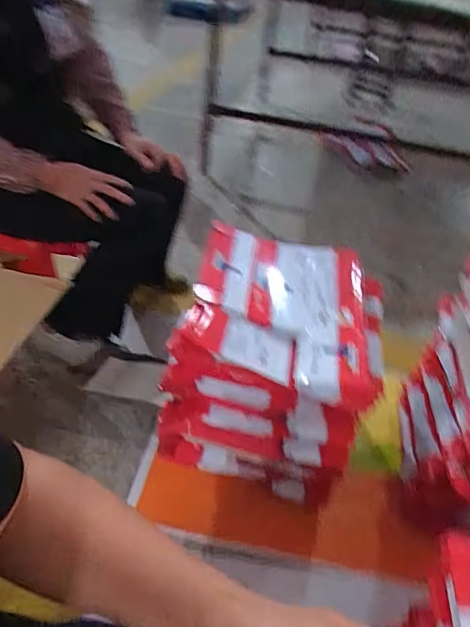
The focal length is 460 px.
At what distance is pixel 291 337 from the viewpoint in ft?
2.577

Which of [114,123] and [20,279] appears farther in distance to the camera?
[114,123]

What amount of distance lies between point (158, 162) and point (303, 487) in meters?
0.723

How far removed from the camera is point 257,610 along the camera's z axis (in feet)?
0.940

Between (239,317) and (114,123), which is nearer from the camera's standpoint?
(239,317)

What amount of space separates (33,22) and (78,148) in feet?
0.928

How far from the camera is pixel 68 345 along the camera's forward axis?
3.515ft

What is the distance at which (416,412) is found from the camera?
101.7cm

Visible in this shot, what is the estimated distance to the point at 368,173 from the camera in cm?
220.0

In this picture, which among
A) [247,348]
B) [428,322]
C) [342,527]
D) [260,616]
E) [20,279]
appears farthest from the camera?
[428,322]

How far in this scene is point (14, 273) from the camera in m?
0.812

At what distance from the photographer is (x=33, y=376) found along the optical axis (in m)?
1.070

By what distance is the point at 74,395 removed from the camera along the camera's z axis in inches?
40.70

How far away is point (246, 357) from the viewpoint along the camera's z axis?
722 millimetres

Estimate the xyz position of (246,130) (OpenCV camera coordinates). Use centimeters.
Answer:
(4.9, -75.3, 189.5)

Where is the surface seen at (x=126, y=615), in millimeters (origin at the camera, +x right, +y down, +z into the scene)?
(-73, 203, 310)

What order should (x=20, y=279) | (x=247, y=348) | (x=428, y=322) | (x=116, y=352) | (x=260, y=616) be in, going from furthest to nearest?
(x=428, y=322), (x=116, y=352), (x=20, y=279), (x=247, y=348), (x=260, y=616)

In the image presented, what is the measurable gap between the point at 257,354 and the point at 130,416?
1.350 ft

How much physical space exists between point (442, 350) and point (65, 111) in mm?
930

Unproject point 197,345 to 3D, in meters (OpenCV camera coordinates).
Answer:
(-0.057, 0.049, 0.717)

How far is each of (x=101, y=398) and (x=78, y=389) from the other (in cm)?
6.2

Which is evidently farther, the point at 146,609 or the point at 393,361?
the point at 393,361

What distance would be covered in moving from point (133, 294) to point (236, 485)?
2.150ft
